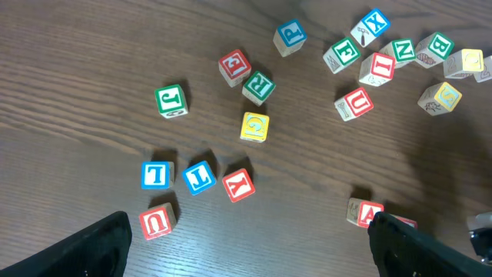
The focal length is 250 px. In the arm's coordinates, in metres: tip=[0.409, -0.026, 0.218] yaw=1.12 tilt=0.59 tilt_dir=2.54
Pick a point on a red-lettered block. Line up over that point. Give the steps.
Red-lettered block: pixel (238, 184)
Spot straight below the gripper: (229, 188)
Gap right in the image ≈ 0.010 m
Gap up in the image ≈ 0.005 m
Image right, in the arm's axes = (cos(yaw), sin(yaw)) = (cos(1.12), sin(1.12)) = (0.436, 0.900)
Image up, in the arm's axes = (-sin(yaw), cos(yaw)) = (-0.900, 0.436)
Move = gap right × image right + gap up × image up = 0.010 × (0.436, 0.900) + 0.005 × (-0.900, 0.436) = (0.000, 0.011) m
Goal = tip + move = (0.409, -0.026) + (0.000, 0.011) = (0.409, -0.015) m
Length of the move = √(0.000² + 0.011²) = 0.011 m
Lined up before moving (within 0.02 m)? 0.011 < 0.02, so yes
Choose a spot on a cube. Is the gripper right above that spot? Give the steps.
Cube: pixel (374, 24)
Spot straight below the gripper: (229, 188)
Gap right in the image ≈ 0.181 m
Gap up in the image ≈ 0.209 m
Image right, in the arm's axes = (cos(yaw), sin(yaw)) = (cos(1.12), sin(1.12)) = (0.436, 0.900)
Image up, in the arm's axes = (-sin(yaw), cos(yaw)) = (-0.900, 0.436)
Move = gap right × image right + gap up × image up = 0.181 × (0.436, 0.900) + 0.209 × (-0.900, 0.436) = (-0.109, 0.254) m
Goal = tip + move = (0.409, -0.026) + (-0.109, 0.254) = (0.300, 0.228) m
Length of the move = √((-0.109)² + 0.254²) = 0.276 m
Lined up (within 0.02 m)? 0.276 ≥ 0.02, so no
